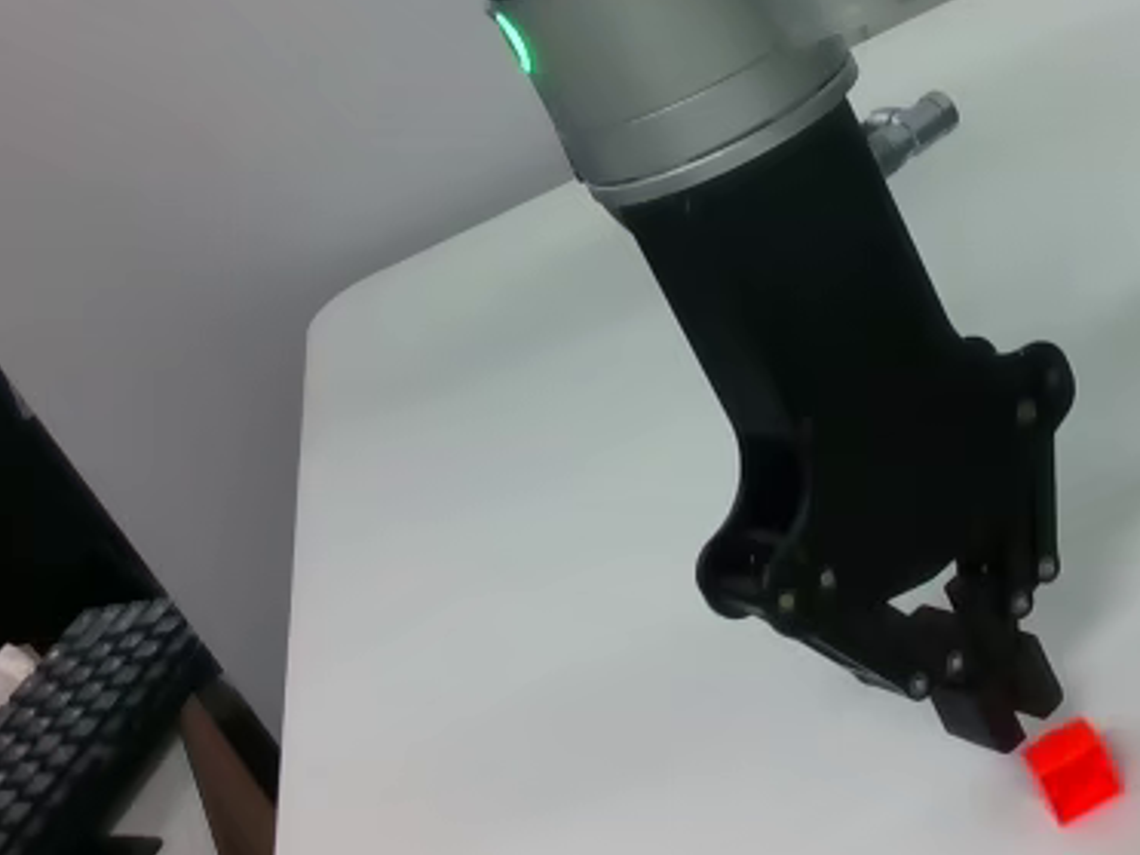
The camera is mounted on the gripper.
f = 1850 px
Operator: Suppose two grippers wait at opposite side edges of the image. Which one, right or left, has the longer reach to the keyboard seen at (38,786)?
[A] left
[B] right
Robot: [B]
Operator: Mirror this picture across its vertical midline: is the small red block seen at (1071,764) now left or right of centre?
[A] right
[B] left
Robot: [B]
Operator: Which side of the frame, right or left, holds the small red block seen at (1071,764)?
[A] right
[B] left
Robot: [A]
